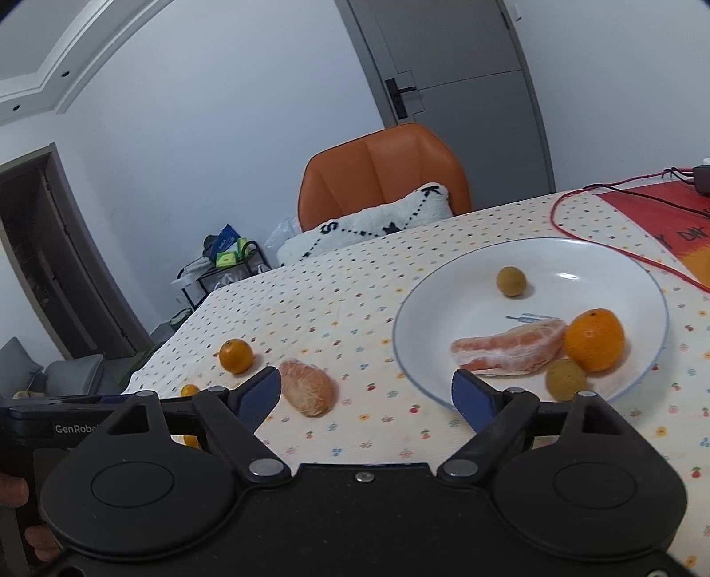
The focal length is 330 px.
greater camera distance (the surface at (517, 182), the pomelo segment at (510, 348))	The surface at (517, 182)
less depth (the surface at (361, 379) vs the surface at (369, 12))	The surface at (361, 379)
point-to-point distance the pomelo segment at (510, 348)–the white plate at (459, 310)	0.08 m
